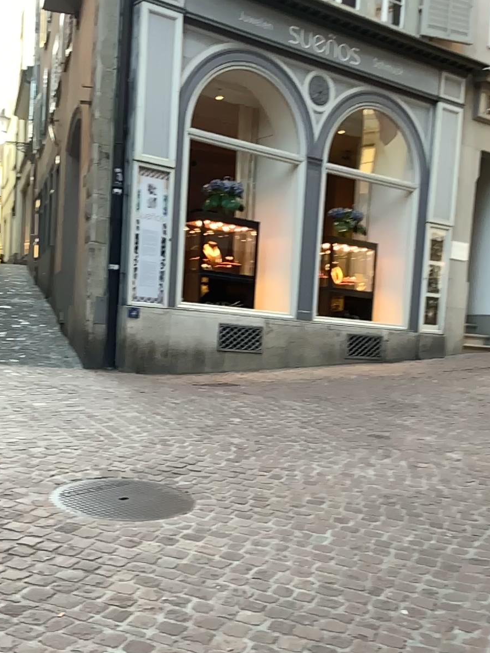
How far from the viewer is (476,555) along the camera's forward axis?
392 cm

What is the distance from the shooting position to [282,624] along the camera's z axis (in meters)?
3.04

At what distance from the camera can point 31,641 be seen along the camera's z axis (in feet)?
8.93

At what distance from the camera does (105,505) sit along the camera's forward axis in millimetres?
4171

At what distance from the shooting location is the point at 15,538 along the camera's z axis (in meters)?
3.62

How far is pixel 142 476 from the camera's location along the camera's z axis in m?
4.73

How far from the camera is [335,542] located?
3.97 meters
